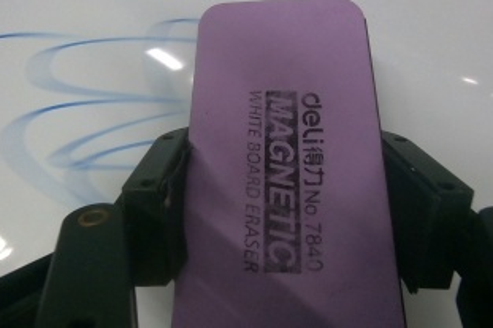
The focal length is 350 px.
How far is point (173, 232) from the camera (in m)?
0.071
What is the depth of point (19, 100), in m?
0.126
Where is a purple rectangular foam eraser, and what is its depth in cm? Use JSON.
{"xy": [290, 265], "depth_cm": 7.0}
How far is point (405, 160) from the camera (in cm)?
7.4
